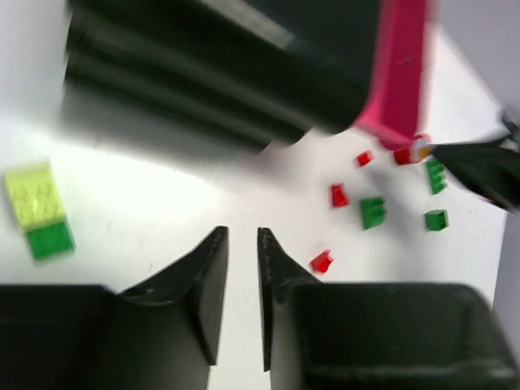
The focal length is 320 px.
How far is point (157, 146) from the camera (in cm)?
32.6
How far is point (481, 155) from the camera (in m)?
0.321
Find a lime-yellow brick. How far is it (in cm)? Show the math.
Pixel: (32, 195)
Edge pixels: (25, 168), (44, 227)
Span in pixels = √((44 - 25)² + (227 - 168)²) = 62 px
True span ≈ 5.0 cm
Depth = focal length · true span / span in pixels = 320 · 5.0 / 62 = 25.8 cm
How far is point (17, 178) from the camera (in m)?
0.244
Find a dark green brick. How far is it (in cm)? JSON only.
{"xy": [50, 240], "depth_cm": 26.8}
